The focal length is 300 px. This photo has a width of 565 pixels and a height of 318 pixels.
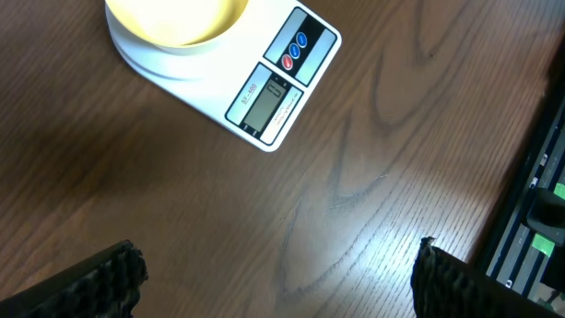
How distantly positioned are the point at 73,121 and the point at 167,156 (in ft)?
0.328

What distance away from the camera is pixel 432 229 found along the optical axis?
329 mm

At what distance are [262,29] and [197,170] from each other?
0.521ft

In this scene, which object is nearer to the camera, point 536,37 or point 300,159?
point 300,159

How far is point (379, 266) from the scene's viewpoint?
0.319 metres

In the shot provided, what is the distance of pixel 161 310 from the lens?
0.957 ft

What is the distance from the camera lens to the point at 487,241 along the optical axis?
0.332 m

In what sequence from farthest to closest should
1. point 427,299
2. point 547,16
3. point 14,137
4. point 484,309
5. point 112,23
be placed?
point 547,16
point 14,137
point 112,23
point 427,299
point 484,309

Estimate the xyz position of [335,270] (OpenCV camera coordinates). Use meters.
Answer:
(0.055, 0.116, 0.313)

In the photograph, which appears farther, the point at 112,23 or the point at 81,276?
the point at 112,23

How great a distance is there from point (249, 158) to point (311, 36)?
14.3cm

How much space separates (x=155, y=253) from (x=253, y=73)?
20.3 centimetres

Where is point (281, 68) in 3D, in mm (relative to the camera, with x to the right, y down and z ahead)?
(-1, -92, 306)

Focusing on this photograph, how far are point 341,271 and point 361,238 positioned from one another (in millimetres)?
41

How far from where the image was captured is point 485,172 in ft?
1.120

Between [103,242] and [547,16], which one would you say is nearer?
[103,242]

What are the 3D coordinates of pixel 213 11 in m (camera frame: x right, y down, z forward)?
(-0.064, -0.136, 0.273)

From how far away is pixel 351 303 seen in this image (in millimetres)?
312

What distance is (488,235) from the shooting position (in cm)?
33.5

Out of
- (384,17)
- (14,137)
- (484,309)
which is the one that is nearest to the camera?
(484,309)

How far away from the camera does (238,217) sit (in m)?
0.307

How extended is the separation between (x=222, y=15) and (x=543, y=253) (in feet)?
1.352

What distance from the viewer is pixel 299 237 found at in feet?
1.024
